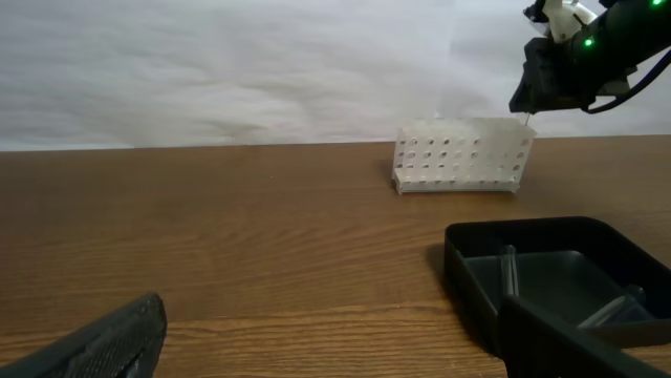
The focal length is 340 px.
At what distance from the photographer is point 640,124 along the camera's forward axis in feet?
2.282

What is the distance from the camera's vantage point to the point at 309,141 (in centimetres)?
63.9

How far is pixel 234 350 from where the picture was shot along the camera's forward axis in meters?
0.270

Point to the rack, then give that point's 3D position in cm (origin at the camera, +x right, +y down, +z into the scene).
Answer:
(461,158), at (18.1, -4.4, 46.3)

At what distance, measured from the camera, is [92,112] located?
0.570m

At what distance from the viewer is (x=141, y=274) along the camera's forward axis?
340mm

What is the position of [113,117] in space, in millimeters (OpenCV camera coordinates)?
(-369, -125, 578)

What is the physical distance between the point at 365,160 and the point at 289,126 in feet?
0.504

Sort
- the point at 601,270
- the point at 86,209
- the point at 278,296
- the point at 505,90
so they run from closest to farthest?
the point at 278,296
the point at 601,270
the point at 86,209
the point at 505,90

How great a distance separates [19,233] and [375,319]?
418 millimetres

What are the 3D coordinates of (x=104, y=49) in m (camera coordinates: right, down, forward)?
(-0.350, -0.218, 0.523)

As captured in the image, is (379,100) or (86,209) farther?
(379,100)

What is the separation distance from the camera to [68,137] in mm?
586

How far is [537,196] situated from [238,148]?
48.6 centimetres

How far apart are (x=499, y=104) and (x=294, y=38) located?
0.399 m

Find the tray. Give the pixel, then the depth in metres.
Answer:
[472, 294], 0.293 metres

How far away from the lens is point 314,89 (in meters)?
0.589

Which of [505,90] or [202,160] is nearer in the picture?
[202,160]

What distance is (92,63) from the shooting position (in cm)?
53.1
